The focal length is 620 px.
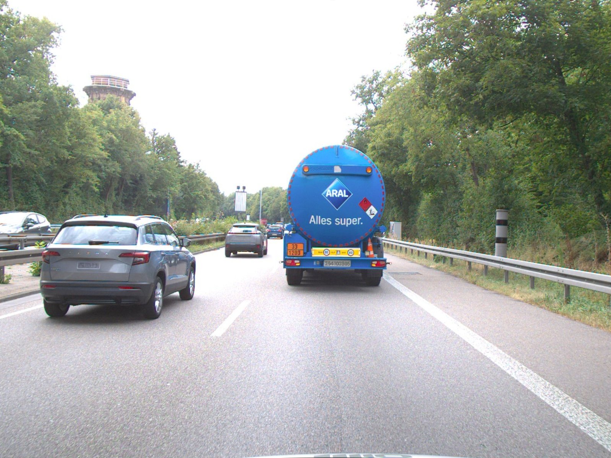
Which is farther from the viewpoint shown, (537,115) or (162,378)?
(537,115)

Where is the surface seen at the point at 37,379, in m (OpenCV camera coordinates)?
(-2.63, 1.41, 6.18)

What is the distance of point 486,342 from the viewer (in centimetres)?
828

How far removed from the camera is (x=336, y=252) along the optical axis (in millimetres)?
13766

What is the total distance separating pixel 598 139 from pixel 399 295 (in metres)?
9.28

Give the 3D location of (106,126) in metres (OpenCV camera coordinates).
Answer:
(-22.45, -11.01, 70.54)

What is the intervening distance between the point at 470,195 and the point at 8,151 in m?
33.1

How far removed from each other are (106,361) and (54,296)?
165 cm

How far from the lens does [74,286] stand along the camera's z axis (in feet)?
27.2

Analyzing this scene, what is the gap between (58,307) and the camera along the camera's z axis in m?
8.24

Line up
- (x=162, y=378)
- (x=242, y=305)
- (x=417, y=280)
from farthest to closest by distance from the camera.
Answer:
1. (x=417, y=280)
2. (x=242, y=305)
3. (x=162, y=378)

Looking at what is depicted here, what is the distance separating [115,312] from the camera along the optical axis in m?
8.46

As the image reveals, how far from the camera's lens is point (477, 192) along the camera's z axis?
3076 cm

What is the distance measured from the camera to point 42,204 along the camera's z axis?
5567cm

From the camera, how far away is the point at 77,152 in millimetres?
57407

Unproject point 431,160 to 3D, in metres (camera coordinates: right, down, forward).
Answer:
(7.50, -3.88, 36.43)

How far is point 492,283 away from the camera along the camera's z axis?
16.6m

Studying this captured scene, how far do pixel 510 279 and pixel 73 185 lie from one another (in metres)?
52.8

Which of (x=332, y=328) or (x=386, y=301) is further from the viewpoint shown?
(x=386, y=301)

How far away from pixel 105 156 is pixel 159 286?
53160 millimetres

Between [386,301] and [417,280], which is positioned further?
[417,280]

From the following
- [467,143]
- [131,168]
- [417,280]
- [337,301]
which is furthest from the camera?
[131,168]

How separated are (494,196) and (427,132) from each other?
250 inches
